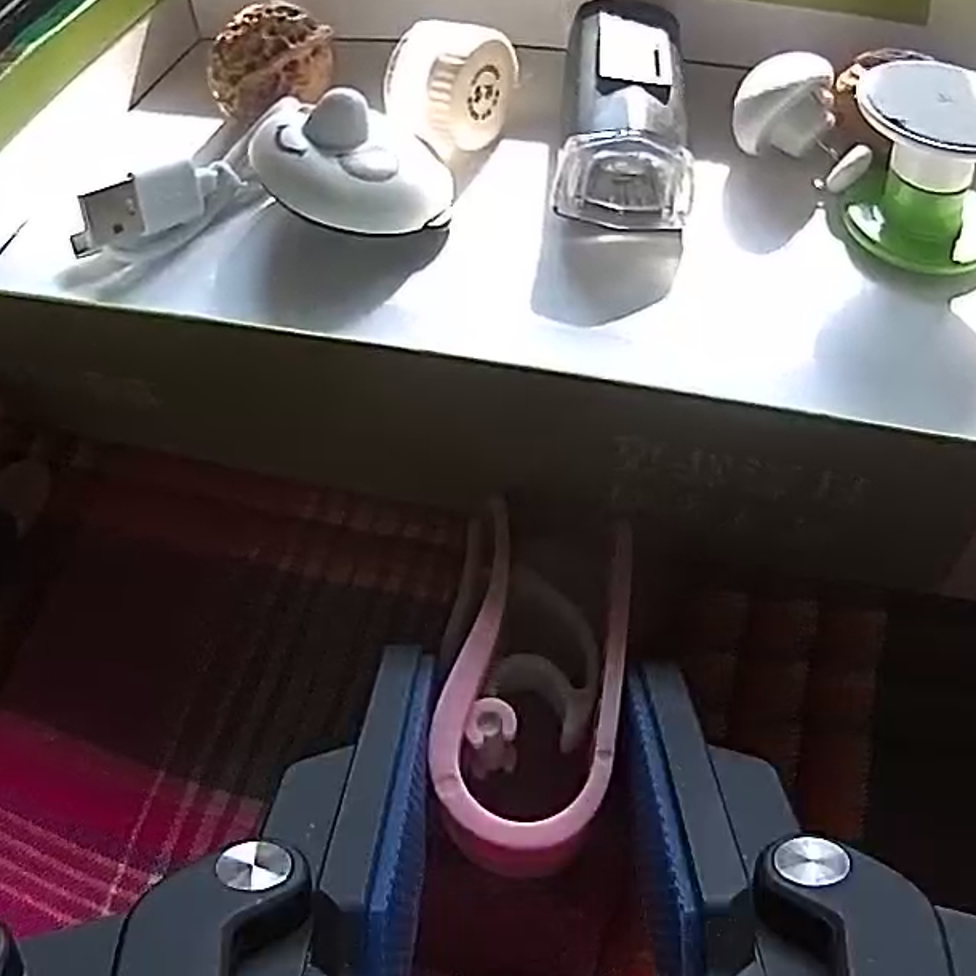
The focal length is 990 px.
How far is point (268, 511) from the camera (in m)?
0.16
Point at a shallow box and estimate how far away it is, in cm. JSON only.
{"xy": [706, 327], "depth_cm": 17.5}
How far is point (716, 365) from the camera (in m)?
0.17
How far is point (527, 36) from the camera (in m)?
0.24
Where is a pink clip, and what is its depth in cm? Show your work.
Location: (476, 701)
Opposite edges: (444, 676), (618, 711)
Apparent size = sqrt((618 - 444)^2 + (711 - 676)^2) = 177 px
True size: about 2.0 cm
Depth = focal length * true size / apparent size = 990 * 2.0 / 177 = 11.2 cm
